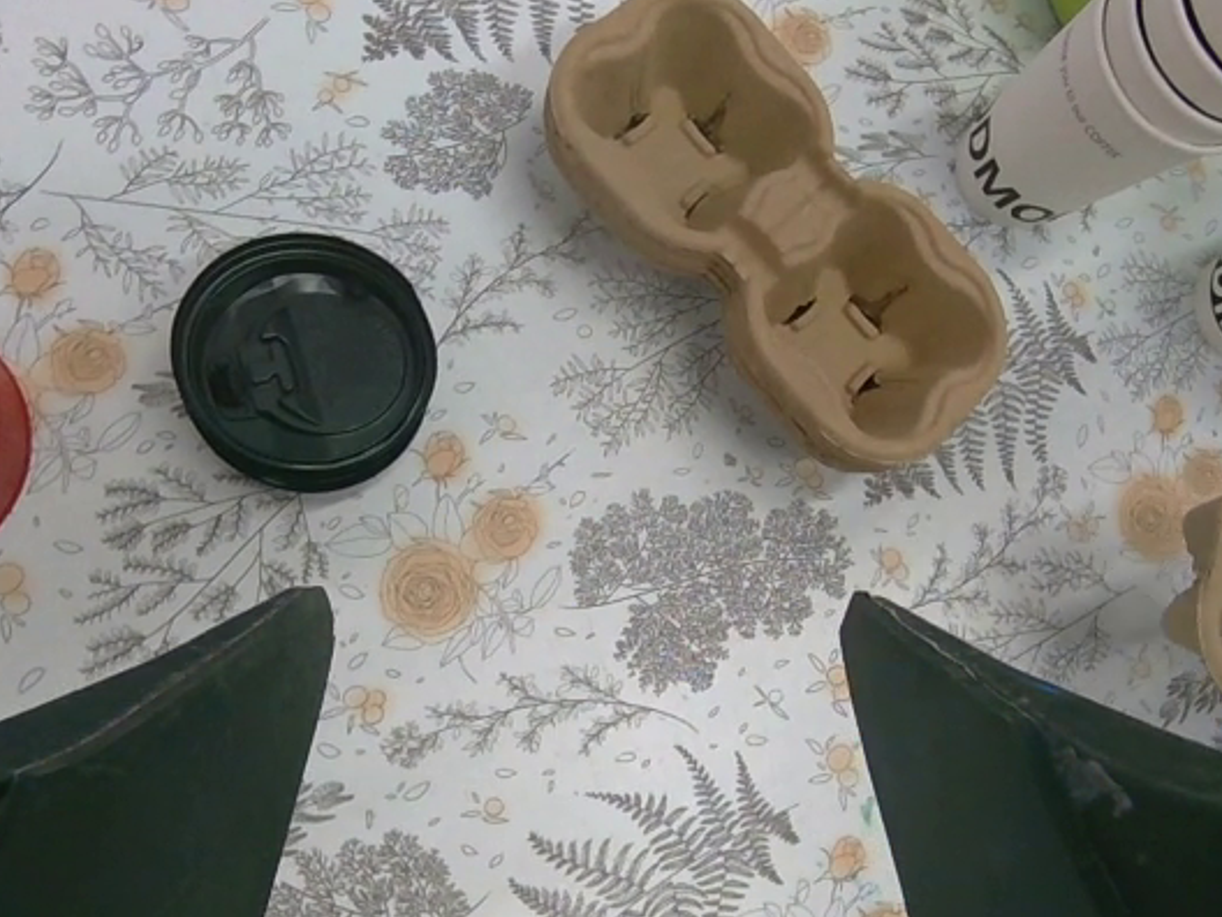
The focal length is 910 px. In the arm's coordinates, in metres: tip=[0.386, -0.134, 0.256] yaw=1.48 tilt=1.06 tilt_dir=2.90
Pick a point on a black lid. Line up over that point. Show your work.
Black lid: at (302, 339)
Going straight down, the gripper lands at: (446, 634)
Error right in the image ≈ -0.061 m
Error up in the image ≈ 0.108 m
Image right, in the arm's axes = (cos(yaw), sin(yaw)) = (cos(1.48), sin(1.48)) = (0.091, 0.996)
Image up, in the arm's axes = (-sin(yaw), cos(yaw)) = (-0.996, 0.091)
Move = error right × image right + error up × image up = -0.061 × (0.091, 0.996) + 0.108 × (-0.996, 0.091) = (-0.113, -0.051) m
New position = tip + move = (0.386, -0.134) + (-0.113, -0.051) = (0.273, -0.185) m
Distance to move = √((-0.113)² + (-0.051)²) = 0.124 m
Lined up to begin with (within 0.02 m)? 0.124 ≥ 0.02, so no
